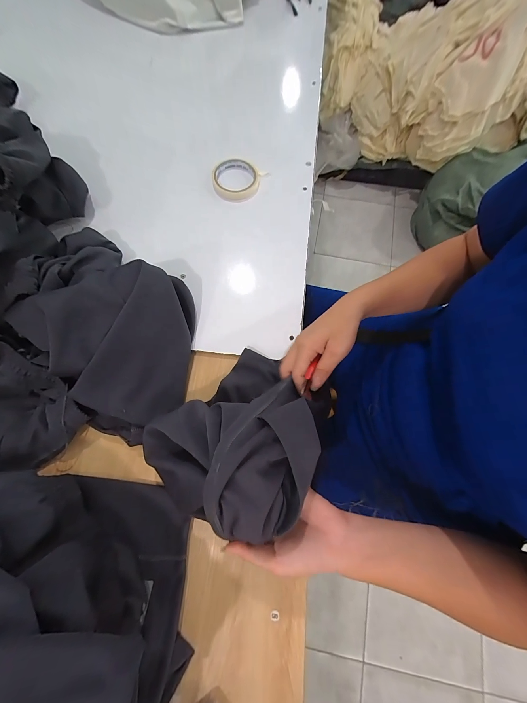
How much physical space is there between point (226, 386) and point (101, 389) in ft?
0.538

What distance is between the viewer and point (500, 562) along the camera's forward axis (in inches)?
10.05

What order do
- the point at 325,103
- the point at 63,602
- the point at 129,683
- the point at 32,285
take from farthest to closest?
1. the point at 325,103
2. the point at 32,285
3. the point at 63,602
4. the point at 129,683

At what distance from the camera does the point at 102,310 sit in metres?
0.338

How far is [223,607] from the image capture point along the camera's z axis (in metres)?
0.329

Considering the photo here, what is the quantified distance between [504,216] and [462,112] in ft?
4.232

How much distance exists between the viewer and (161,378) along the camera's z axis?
1.261ft

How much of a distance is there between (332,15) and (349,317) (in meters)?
1.655

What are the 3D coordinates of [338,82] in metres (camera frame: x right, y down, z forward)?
(0.357, -1.272, 1.238)

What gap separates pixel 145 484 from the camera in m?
0.367

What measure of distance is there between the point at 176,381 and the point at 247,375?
0.110 meters

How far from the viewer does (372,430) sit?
398mm

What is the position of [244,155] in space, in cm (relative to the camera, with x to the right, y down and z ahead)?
(-8.4, -87.3, 116.5)

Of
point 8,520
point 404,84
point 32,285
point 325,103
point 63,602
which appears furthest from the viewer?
point 325,103

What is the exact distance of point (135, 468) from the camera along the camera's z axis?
0.373 m

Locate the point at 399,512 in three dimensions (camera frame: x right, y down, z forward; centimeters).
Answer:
(19.1, 22.7, 36.1)

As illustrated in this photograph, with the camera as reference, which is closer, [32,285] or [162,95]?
[32,285]

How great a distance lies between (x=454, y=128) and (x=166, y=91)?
1169 millimetres

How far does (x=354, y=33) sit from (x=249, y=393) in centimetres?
187.0

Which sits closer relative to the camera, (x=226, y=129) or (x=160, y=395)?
(x=160, y=395)

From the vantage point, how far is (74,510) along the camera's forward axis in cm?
32.5

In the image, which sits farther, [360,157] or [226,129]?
[360,157]

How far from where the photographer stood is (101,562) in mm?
292
